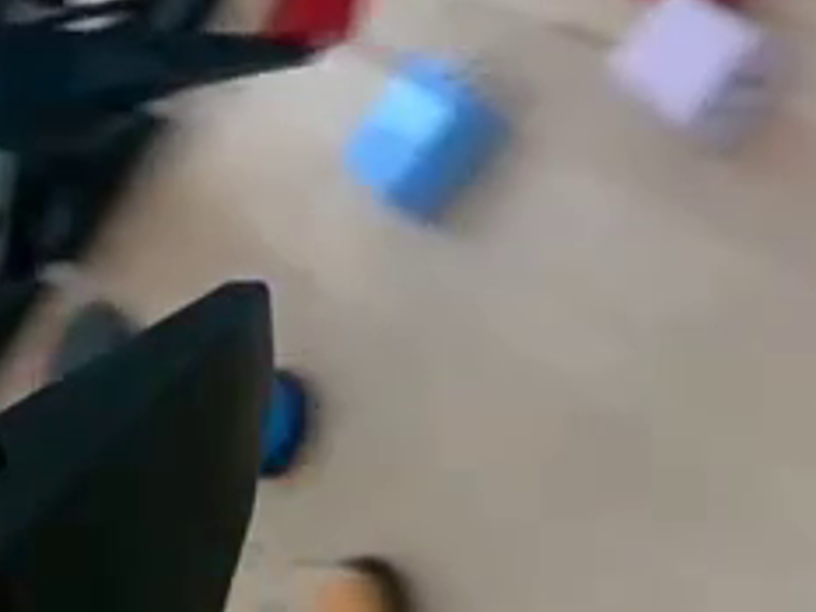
the blue block near (x=432, y=131) width - 6 cm
